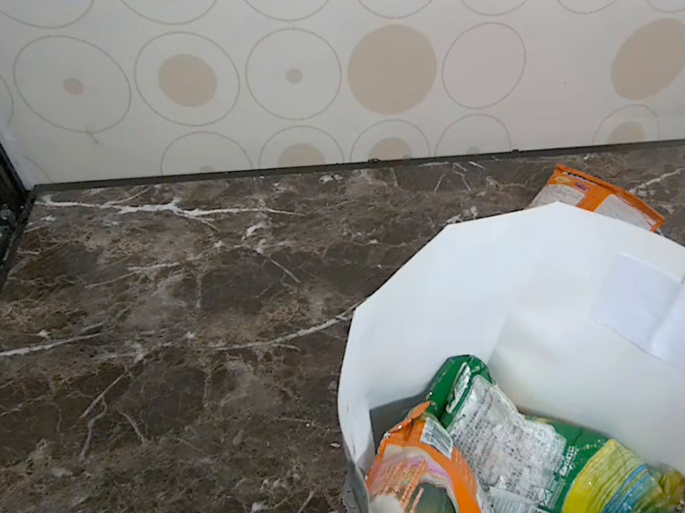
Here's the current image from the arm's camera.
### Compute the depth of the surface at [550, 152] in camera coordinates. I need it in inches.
27.7 inches.

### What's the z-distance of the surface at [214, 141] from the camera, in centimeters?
Around 67.8 centimeters.

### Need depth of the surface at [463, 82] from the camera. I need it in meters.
0.651 meters from the camera.

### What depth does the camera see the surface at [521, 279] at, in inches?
Estimated at 10.1 inches.

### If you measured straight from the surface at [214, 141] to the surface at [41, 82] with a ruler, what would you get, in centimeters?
About 17.3 centimeters, straight-line.

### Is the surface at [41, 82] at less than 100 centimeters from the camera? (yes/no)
yes

